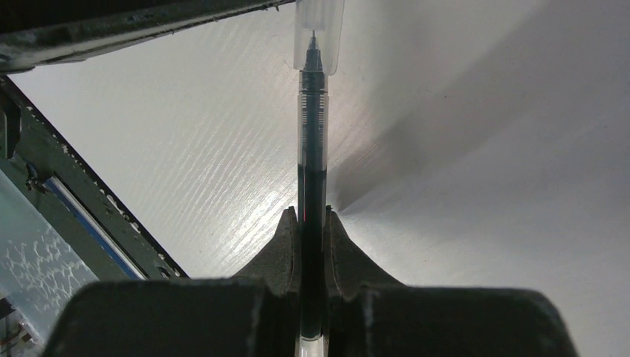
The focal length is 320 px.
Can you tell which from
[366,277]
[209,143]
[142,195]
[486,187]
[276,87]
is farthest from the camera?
[142,195]

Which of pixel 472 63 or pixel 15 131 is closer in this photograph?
pixel 472 63

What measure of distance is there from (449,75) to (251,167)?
0.338ft

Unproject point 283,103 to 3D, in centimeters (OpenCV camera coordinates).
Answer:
(-1.5, -3.4, 14.3)

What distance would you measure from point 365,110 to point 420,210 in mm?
47

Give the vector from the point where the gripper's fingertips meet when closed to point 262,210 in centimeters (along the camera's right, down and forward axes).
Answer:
(-2.9, 0.0, 2.7)

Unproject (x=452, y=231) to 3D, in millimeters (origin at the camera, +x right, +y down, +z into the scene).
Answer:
(55, 22, 131)

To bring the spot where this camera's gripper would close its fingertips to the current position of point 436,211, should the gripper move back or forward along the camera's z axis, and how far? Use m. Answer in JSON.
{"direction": "back", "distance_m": 0.019}

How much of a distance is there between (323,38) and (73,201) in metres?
0.289

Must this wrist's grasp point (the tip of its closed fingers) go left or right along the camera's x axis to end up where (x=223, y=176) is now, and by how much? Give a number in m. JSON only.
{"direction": "left", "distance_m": 0.051}

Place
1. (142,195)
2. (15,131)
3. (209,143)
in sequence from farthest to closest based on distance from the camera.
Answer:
(15,131) > (142,195) > (209,143)

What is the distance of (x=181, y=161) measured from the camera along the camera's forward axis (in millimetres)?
191

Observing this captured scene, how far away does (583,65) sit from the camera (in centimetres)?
9.2

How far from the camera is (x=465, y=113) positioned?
11.1 centimetres

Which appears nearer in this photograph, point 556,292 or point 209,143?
point 556,292

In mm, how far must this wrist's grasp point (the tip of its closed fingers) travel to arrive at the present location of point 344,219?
15

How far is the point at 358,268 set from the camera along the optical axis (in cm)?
8.2

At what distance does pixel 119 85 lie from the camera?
0.189 meters

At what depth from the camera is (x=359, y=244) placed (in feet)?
0.509

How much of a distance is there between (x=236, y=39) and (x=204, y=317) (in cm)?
13.5

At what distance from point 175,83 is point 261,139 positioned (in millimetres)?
57

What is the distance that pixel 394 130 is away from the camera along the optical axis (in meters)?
0.125

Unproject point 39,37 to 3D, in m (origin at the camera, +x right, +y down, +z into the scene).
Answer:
(-0.056, -0.028, 0.063)

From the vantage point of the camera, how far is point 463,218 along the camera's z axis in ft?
0.415

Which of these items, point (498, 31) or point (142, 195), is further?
point (142, 195)

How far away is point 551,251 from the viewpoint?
116 mm

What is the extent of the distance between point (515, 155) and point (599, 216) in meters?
0.033
